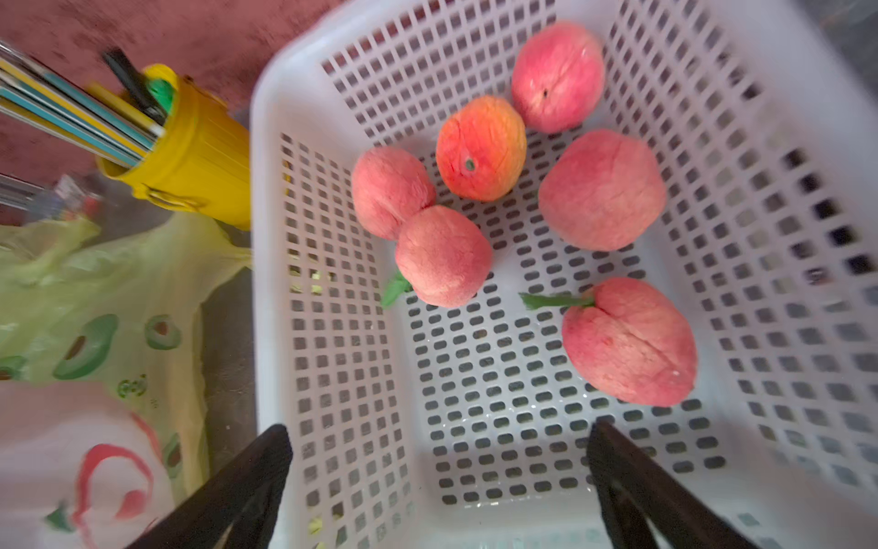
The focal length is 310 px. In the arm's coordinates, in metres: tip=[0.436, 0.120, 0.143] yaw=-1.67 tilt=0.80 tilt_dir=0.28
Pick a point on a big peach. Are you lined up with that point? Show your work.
Big peach: pixel (483, 142)
Where the gripper would land if lowered vertically: (503, 398)
Gap right in the picture: about 0.005 m (measured parallel to the ground, though from here the point appears left of the landing spot)
Gap up in the picture: about 0.149 m
Picture right, in the arm's axes = (cos(yaw), sin(yaw)) = (cos(-1.67), sin(-1.67)) = (-0.099, -0.995)
Picture up, in the arm's axes = (-sin(yaw), cos(yaw)) = (0.995, -0.099)
Move = gap right * picture right + gap up * picture up = 0.005 * (-0.099, -0.995) + 0.149 * (0.995, -0.099) = (0.148, -0.020) m
Goal = tip + move = (0.436, 0.120) + (0.148, -0.020) = (0.584, 0.100) m
Distance to move = sqrt(0.148^2 + (-0.020)^2) = 0.149 m
Lined up (within 0.02 m)? 0.149 >= 0.02, so no
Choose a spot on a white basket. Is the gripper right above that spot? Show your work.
White basket: pixel (437, 408)
Where the gripper would land if lowered vertically: (503, 398)
Gap right in the picture: about -0.048 m
Gap up in the picture: about -0.009 m
Picture right, in the arm's axes = (cos(yaw), sin(yaw)) = (cos(-1.67), sin(-1.67)) = (-0.099, -0.995)
Picture up, in the arm's axes = (-sin(yaw), cos(yaw)) = (0.995, -0.099)
Move = gap right * picture right + gap up * picture up = -0.048 * (-0.099, -0.995) + (-0.009) * (0.995, -0.099) = (-0.004, 0.049) m
Goal = tip + move = (0.436, 0.120) + (-0.004, 0.049) = (0.432, 0.169) m
Distance to move = sqrt((-0.004)^2 + 0.049^2) = 0.049 m
Lined up (within 0.02 m)? 0.049 >= 0.02, so no
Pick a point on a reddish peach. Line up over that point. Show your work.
Reddish peach: pixel (391, 191)
Where the gripper would land if lowered vertically: (503, 398)
Gap right in the picture: about -0.062 m
Gap up in the picture: about 0.131 m
Picture right, in the arm's axes = (cos(yaw), sin(yaw)) = (cos(-1.67), sin(-1.67)) = (-0.099, -0.995)
Picture up, in the arm's axes = (-sin(yaw), cos(yaw)) = (0.995, -0.099)
Move = gap right * picture right + gap up * picture up = -0.062 * (-0.099, -0.995) + 0.131 * (0.995, -0.099) = (0.136, 0.049) m
Goal = tip + move = (0.436, 0.120) + (0.136, 0.049) = (0.572, 0.169) m
Distance to move = sqrt(0.136^2 + 0.049^2) = 0.145 m
Lined up already (within 0.02 m)? 0.145 >= 0.02, so no
